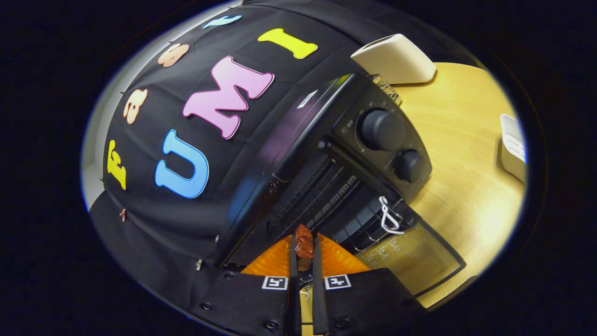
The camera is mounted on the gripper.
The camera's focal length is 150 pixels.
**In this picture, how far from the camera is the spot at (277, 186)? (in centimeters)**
11.5 centimeters

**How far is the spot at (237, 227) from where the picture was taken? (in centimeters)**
13.4 centimeters

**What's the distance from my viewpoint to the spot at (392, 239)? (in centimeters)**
16.8 centimeters

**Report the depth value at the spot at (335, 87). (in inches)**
3.7 inches

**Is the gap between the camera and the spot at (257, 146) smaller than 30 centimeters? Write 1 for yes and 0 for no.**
0

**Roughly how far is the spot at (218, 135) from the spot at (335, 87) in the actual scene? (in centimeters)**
63.4 centimeters

